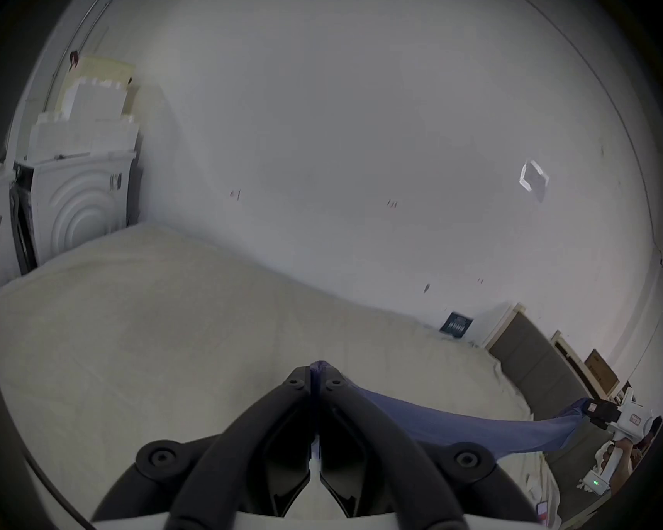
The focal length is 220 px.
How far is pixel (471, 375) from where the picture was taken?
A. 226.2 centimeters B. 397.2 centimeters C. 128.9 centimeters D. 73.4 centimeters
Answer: D
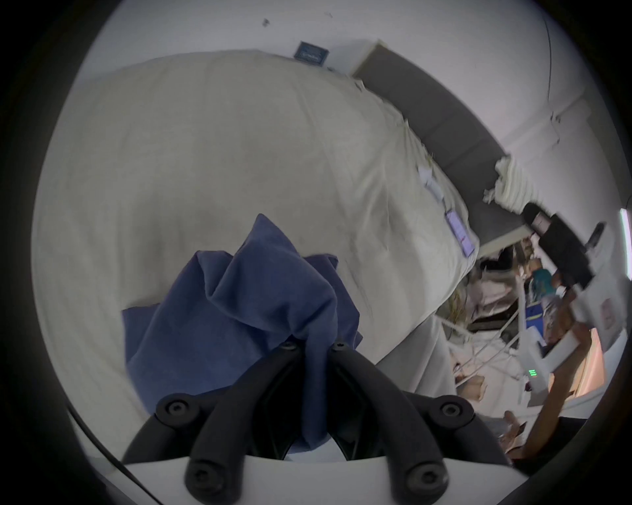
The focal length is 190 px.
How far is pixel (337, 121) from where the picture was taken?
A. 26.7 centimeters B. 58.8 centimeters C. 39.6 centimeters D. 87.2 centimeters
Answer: C
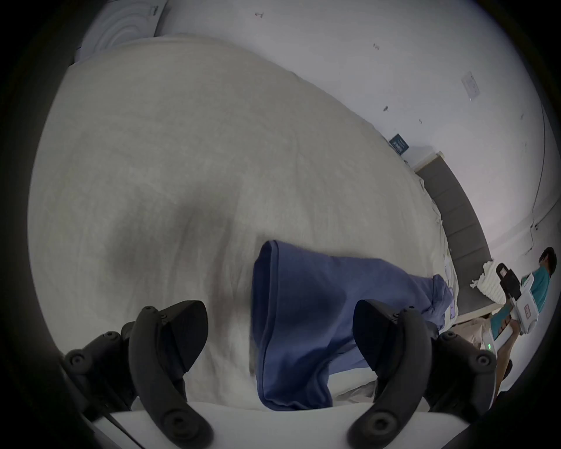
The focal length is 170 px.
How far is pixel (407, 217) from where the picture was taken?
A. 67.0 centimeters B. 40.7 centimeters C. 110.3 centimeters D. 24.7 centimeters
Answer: B
